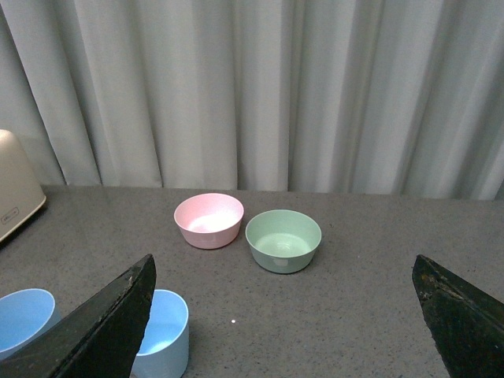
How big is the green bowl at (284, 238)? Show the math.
Real size ≈ 11.5 cm
Edge pixels: (248, 241), (320, 241)
Apparent size = 320 − 248 = 72 px
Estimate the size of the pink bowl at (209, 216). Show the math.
Real size ≈ 11.4 cm
Edge pixels: (175, 220), (240, 220)
Apparent size = 240 − 175 = 65 px
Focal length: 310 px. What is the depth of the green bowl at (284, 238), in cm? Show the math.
Depth = focal length × real size / apparent size = 310 × 11.5 / 72 = 49.5 cm
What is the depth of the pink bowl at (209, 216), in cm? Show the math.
Depth = focal length × real size / apparent size = 310 × 11.4 / 65 = 54.4 cm
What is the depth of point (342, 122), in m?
0.636
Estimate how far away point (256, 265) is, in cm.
49.5
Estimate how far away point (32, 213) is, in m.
0.598
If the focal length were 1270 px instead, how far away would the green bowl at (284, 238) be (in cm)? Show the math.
Depth = focal length × real size / apparent size = 1270 × 11.5 / 72 = 202.8 cm
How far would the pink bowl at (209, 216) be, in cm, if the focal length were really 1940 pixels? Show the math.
Depth = focal length × real size / apparent size = 1940 × 11.4 / 65 = 340.2 cm
